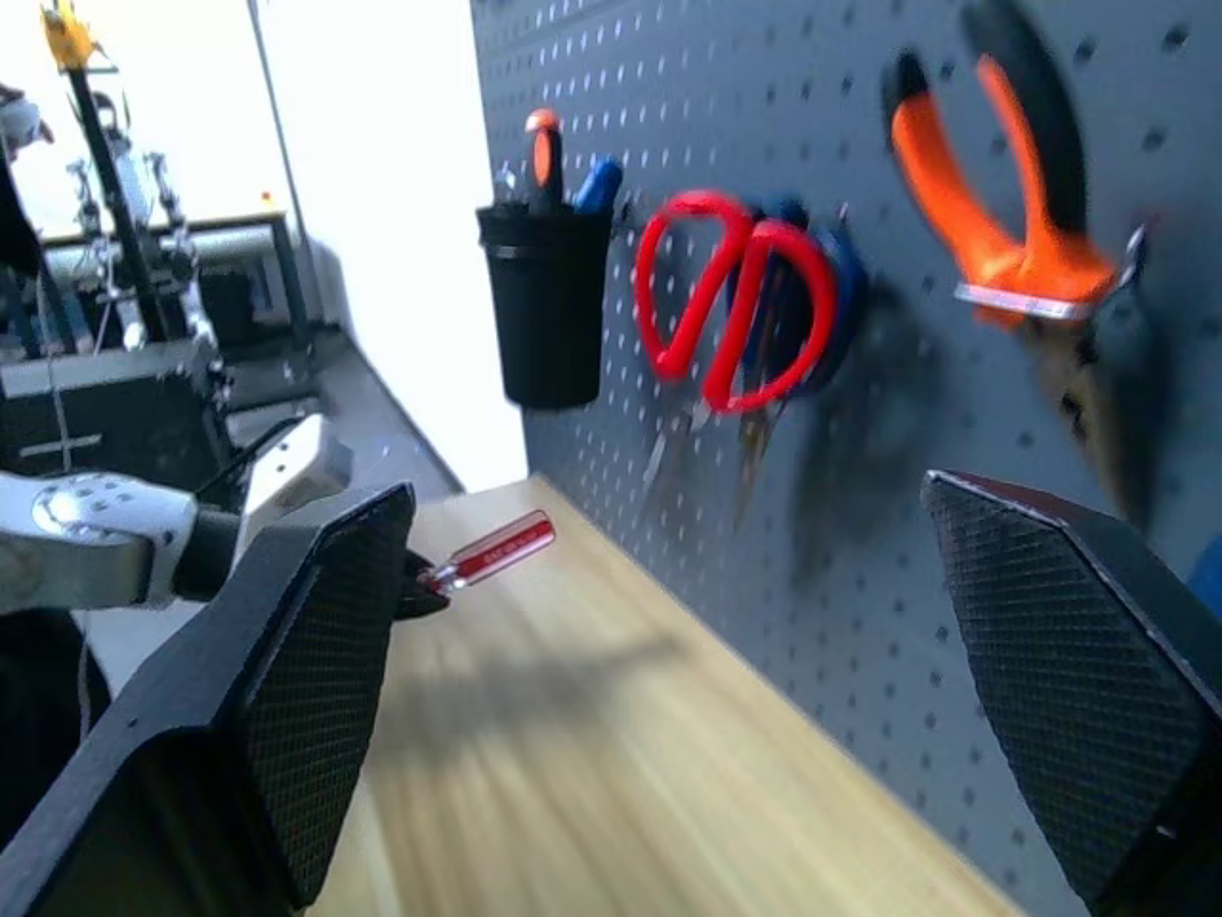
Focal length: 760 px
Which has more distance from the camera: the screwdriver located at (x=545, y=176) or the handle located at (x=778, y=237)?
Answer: The screwdriver.
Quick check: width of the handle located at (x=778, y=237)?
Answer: 1.7 inches.
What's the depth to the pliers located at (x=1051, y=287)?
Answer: 8.0 inches.
